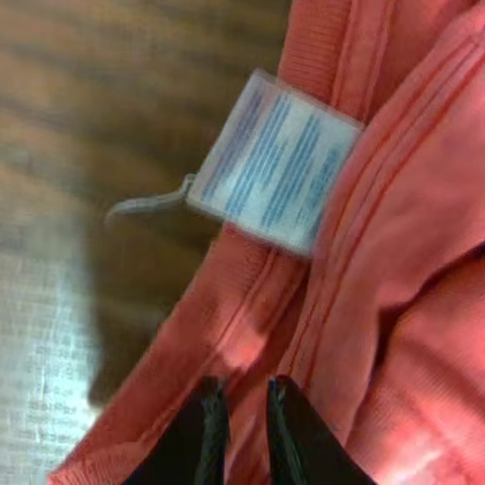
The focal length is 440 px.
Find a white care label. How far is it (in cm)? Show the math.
Location: (274, 162)
Edge pixels: (245, 230), (311, 99)
Apparent size = sqrt((311 - 245)^2 + (230 - 99)^2) = 147 px
True size: about 3.6 cm
Depth = focal length * true size / apparent size = 440 * 3.6 / 147 = 10.8 cm
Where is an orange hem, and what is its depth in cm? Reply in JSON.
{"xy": [352, 338], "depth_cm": 10.2}
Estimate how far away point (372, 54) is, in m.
0.106
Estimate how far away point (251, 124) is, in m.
0.106
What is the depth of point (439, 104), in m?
0.102
